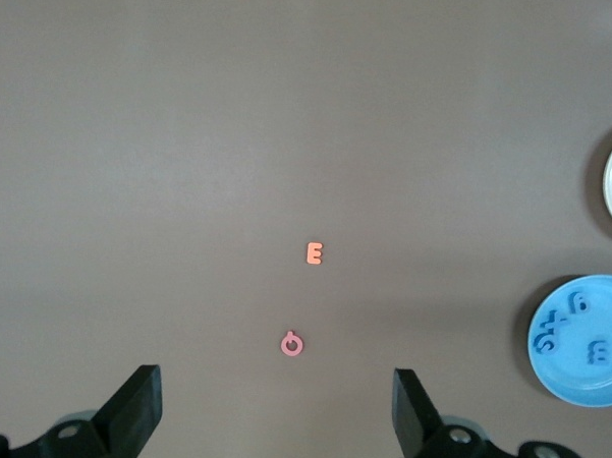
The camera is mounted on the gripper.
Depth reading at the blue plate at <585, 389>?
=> The depth is 592 mm.
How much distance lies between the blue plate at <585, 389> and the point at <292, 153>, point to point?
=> I get 570 mm.
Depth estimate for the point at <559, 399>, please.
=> Estimated at 604 mm.
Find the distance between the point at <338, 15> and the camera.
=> It's 588 mm away.
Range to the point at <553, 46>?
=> That's 582 mm.
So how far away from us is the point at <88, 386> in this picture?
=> 623 mm from the camera.
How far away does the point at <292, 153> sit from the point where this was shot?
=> Looks like 599 mm.
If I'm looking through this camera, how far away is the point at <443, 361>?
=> 606 mm.
